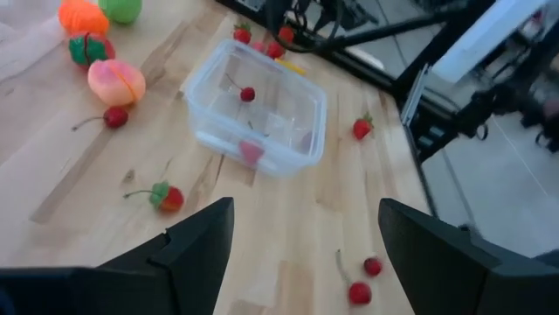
Is it untrue that the red strawberry near (251, 151) is not right of the red berry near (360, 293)?

no

On a slide of this picture viewed from its reverse side, which way from the red strawberry near (251, 151) is the red berry, left or right?

left

